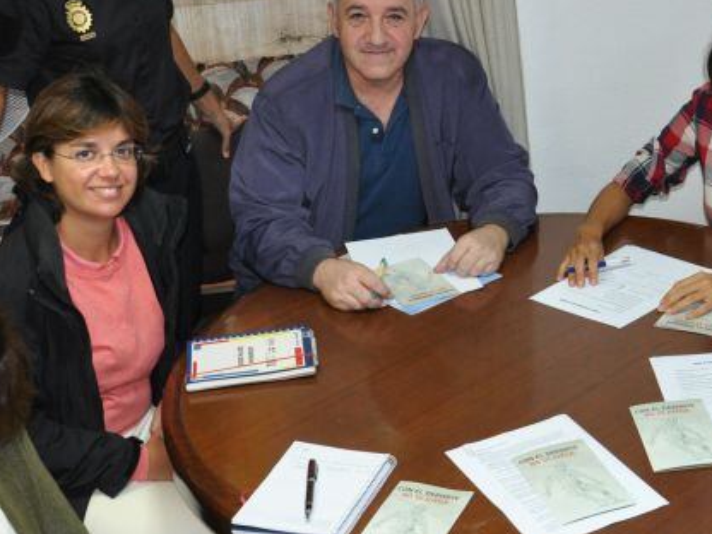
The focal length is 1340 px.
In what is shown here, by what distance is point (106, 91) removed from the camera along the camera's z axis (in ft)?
8.69

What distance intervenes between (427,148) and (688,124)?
0.61 meters

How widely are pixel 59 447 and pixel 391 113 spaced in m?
1.13

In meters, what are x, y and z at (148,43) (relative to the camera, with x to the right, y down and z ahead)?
(-0.49, -0.54, 3.40)

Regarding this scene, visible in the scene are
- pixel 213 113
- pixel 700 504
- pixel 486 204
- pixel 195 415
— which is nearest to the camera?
pixel 700 504

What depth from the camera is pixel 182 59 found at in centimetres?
373

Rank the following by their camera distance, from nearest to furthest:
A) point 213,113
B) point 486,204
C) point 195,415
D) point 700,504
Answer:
point 700,504
point 195,415
point 486,204
point 213,113

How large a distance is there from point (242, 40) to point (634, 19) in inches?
48.2

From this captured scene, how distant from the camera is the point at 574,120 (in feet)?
13.8

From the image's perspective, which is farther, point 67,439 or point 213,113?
point 213,113

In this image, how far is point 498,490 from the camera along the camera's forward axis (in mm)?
2068

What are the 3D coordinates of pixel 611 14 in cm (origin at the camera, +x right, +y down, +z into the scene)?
(78, -77, 406)

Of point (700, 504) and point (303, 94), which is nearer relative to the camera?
point (700, 504)

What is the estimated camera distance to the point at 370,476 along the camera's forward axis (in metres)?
2.13

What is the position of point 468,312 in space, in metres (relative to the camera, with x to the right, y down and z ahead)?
(0.23, 0.09, 2.71)

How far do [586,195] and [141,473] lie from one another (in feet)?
7.04

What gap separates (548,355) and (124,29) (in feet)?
4.71

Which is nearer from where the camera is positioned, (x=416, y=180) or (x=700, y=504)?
(x=700, y=504)

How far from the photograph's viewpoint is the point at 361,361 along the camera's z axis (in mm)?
2541

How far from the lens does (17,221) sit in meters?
2.65

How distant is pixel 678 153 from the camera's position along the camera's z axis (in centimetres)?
306

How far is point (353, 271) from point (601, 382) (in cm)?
64

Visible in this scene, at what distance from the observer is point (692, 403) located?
2.24 metres
